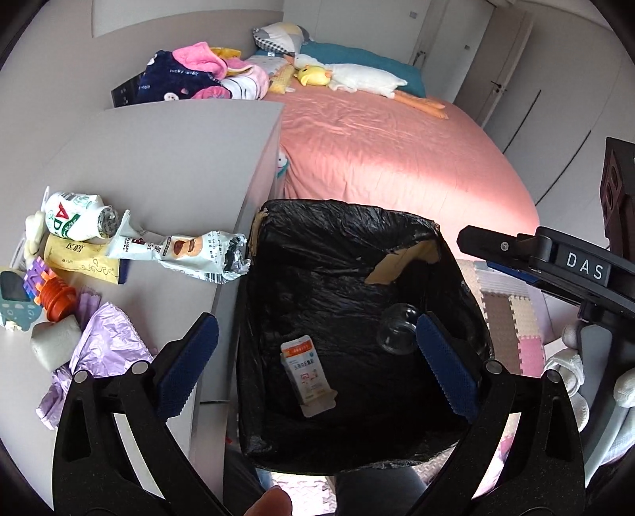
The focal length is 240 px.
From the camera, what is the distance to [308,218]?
398 mm

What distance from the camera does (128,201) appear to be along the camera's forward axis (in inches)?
8.82

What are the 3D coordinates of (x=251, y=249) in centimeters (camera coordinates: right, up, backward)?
(-9.2, 0.5, -32.8)

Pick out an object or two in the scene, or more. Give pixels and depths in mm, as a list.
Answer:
- packet (308,375): 408 mm
- bed (397,159): 907 mm
- lined bin (349,222): 411 mm
- cabinet (167,159): 274 mm

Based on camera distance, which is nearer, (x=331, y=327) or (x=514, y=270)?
(x=514, y=270)

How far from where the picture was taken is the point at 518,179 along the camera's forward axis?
3.676 feet

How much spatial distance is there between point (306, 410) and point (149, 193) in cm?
41.8

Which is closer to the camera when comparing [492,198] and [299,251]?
[299,251]

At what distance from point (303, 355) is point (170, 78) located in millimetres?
747

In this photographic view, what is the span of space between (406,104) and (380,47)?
5.190ft

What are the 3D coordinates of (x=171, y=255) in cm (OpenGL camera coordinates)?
(-12.6, -0.3, -18.3)

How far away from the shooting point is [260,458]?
0.19m

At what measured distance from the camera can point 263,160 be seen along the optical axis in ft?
1.10

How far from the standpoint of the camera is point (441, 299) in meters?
0.39

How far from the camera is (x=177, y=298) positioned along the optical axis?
18.2cm

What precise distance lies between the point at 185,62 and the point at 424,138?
1113mm

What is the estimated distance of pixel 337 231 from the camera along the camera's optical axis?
16.35 inches

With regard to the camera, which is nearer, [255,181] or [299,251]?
[255,181]
